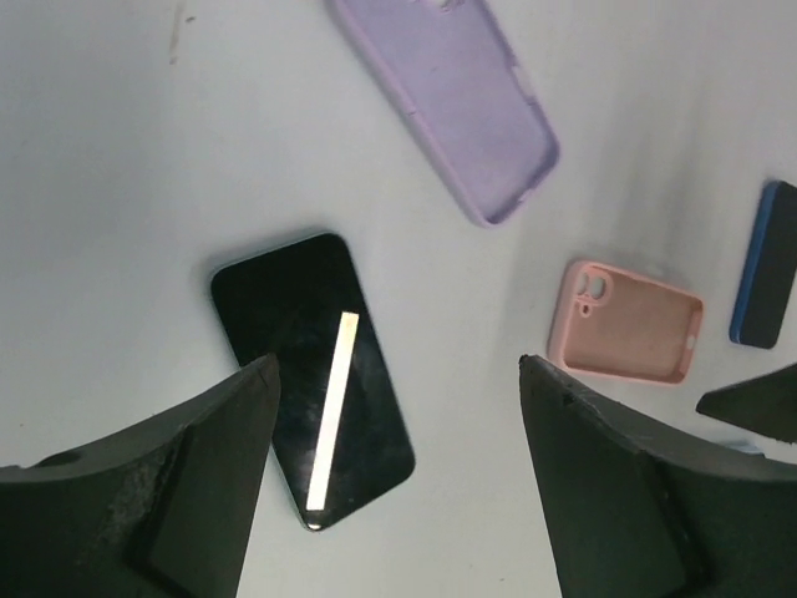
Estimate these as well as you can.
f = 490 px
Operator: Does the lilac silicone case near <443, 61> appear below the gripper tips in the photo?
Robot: No
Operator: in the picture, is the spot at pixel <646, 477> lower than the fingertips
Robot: Yes
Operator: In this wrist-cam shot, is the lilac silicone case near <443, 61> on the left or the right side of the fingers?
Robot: Right
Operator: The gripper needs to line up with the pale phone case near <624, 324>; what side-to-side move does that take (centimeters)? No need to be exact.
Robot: Right 16 centimeters
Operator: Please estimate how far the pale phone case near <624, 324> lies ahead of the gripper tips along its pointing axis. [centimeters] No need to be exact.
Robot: 13 centimeters
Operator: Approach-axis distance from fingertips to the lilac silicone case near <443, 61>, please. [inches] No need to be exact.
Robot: 7 inches
